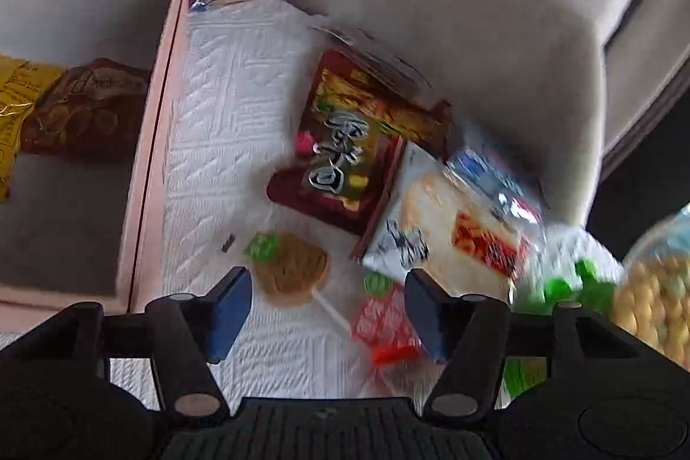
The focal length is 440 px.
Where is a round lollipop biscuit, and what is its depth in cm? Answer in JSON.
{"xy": [291, 268], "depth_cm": 20.3}
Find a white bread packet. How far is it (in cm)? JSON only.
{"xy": [450, 230], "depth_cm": 21.2}
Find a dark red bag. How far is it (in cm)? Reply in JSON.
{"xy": [356, 142], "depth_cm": 24.1}
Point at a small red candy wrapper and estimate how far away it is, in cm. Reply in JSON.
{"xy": [385, 332], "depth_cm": 19.4}
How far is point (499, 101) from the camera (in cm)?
26.0
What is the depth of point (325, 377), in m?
0.189
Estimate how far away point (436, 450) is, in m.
0.047
